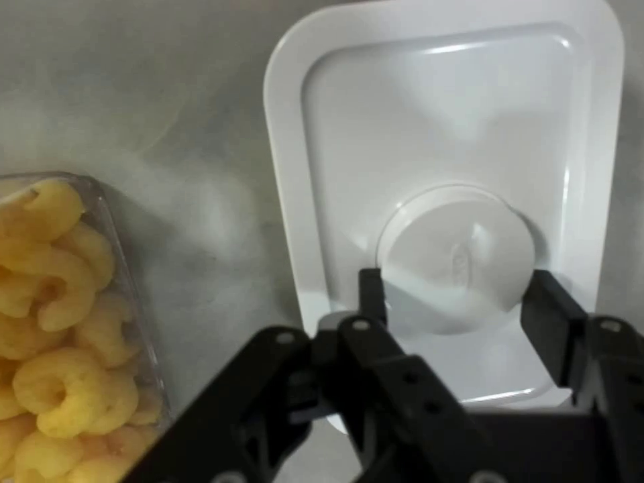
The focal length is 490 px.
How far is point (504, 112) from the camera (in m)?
0.15
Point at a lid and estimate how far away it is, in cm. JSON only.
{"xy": [441, 101], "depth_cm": 14.8}
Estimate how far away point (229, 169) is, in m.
0.20
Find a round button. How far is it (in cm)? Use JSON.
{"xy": [457, 250], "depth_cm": 15.7}
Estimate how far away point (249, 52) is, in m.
0.18
